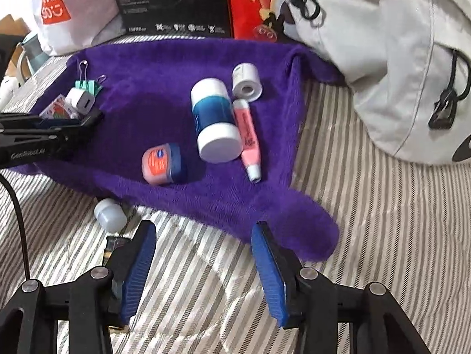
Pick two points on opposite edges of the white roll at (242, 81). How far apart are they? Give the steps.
True size: about 2.8 cm
Opposite edges: (232, 81), (260, 82)
Size in pixels = sqrt((260 - 232)^2 + (82 - 81)^2) = 28 px
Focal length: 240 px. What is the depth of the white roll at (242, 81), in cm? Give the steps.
Distance = focal length * true size / size in pixels = 240 * 2.8 / 28 = 24.0 cm
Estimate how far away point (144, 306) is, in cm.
15.5
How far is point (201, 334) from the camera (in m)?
0.138
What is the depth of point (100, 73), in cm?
32.7
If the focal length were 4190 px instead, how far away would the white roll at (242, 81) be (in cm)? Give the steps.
Distance = focal length * true size / size in pixels = 4190 * 2.8 / 28 = 419.0 cm
